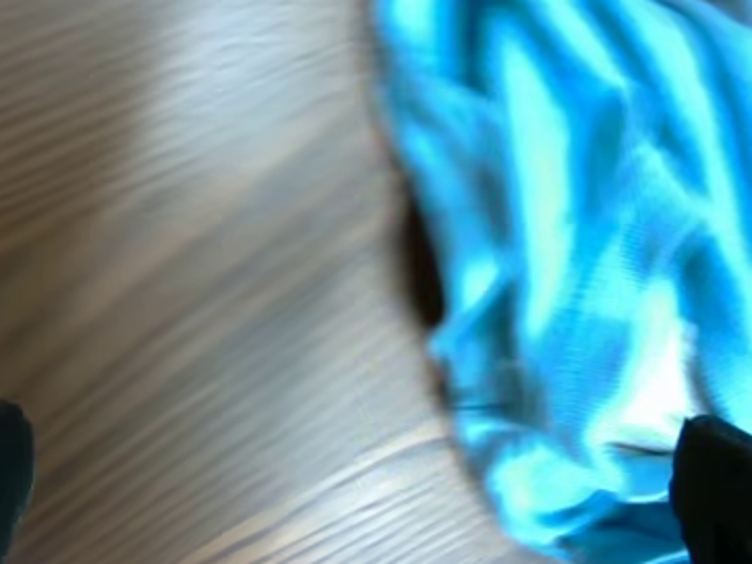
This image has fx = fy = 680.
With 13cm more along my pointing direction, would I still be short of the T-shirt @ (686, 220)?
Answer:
no
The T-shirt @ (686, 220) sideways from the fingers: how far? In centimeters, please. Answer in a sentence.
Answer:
The side offset from the fingertips to the T-shirt @ (686, 220) works out to 9.6cm to the right.
